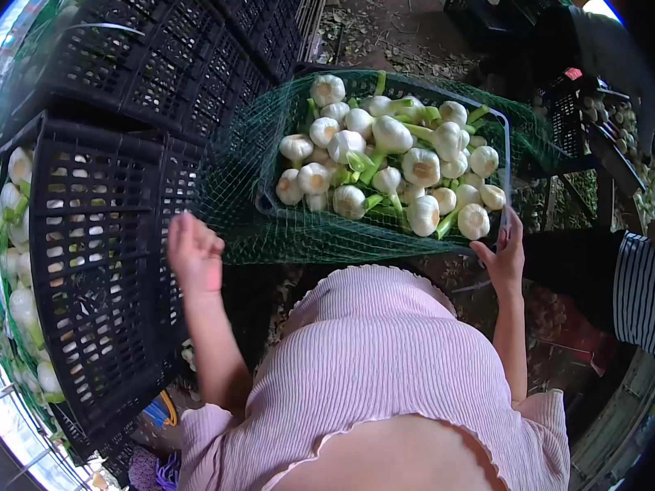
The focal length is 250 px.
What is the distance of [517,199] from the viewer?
119.8cm

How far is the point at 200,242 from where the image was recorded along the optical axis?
0.290 metres

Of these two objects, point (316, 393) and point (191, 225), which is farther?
point (191, 225)

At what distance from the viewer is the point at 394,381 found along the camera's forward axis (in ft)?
0.596

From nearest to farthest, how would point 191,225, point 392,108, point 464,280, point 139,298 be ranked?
point 191,225, point 139,298, point 392,108, point 464,280

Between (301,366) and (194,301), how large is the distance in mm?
161

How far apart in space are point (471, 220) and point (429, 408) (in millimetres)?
314

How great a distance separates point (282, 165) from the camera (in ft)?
1.414

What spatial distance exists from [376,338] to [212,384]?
0.768ft

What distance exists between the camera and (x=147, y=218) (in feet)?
1.057

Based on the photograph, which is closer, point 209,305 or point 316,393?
point 316,393

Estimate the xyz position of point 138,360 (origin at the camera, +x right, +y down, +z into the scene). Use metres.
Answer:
(-0.329, 0.202, 0.318)

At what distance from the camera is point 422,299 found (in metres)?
0.315

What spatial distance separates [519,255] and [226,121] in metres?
0.926

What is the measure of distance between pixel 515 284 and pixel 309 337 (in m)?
0.305

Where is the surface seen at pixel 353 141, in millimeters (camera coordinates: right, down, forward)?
(42, -162, 372)

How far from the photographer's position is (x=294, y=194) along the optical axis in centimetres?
42.4

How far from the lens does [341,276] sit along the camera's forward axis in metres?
0.410

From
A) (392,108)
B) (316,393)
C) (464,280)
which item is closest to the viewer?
(316,393)

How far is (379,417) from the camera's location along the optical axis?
159 mm

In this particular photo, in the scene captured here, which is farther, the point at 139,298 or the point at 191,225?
the point at 139,298

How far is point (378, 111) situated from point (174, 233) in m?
0.385

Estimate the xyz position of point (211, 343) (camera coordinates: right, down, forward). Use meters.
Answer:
(-0.149, 0.128, 0.288)
